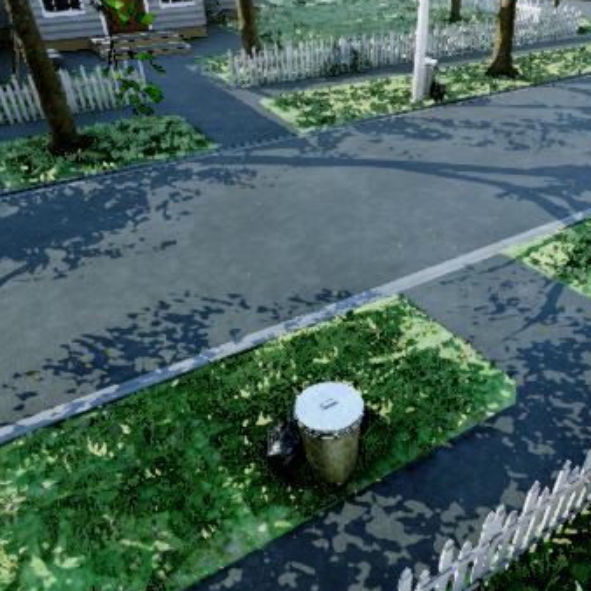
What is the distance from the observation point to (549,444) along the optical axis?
584 centimetres

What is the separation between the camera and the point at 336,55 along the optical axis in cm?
1869

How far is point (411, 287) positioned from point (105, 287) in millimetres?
4791

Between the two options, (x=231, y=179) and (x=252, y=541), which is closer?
(x=252, y=541)

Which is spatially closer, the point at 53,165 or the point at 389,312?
the point at 389,312

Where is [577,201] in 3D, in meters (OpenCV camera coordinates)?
(5.79, -1.91, 10.89)

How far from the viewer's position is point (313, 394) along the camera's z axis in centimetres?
549

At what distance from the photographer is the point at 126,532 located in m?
5.49

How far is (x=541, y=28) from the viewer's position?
22.3 meters

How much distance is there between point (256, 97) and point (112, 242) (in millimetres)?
8460

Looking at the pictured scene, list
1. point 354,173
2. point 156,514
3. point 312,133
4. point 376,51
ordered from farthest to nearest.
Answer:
point 376,51 > point 312,133 > point 354,173 > point 156,514

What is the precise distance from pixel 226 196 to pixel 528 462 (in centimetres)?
809

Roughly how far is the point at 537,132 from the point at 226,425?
11985 mm

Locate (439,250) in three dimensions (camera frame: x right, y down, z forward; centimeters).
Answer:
(256, -77, 960)

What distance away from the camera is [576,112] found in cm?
1540

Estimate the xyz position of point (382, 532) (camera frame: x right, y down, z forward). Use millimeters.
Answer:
(839, 2258, 5184)

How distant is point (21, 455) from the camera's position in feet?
21.3

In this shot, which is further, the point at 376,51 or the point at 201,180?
the point at 376,51

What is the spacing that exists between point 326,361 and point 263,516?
2397 mm

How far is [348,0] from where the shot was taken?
1203 inches

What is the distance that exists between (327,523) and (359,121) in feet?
40.2

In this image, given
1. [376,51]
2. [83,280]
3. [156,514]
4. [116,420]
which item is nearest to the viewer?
[156,514]

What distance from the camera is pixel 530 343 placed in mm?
7274
